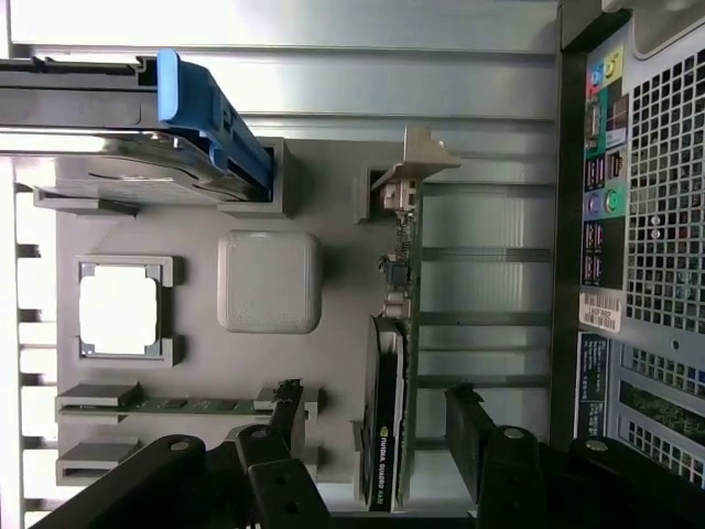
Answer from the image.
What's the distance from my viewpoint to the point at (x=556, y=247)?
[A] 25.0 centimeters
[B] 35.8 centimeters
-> A
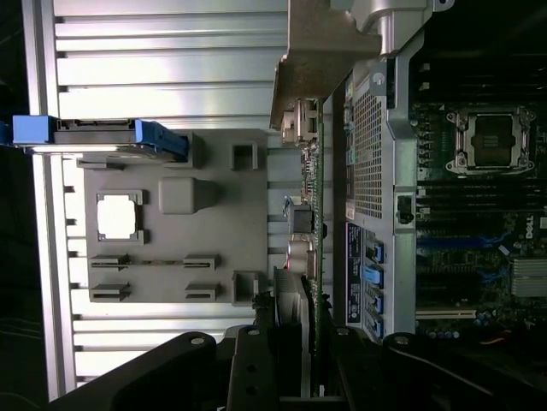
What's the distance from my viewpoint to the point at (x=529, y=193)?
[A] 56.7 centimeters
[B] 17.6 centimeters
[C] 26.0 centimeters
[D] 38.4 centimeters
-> D
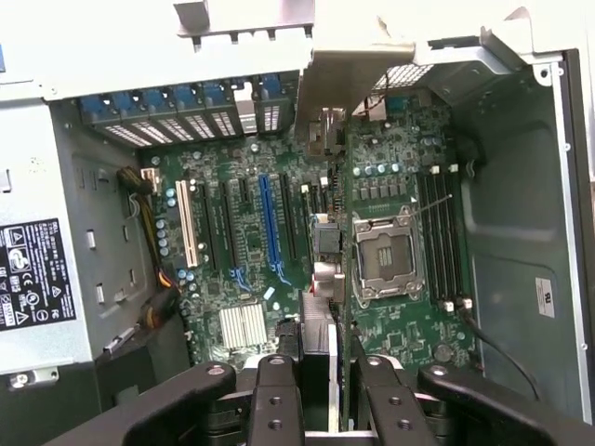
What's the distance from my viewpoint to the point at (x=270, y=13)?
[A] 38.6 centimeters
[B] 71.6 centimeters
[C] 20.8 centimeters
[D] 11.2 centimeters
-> A
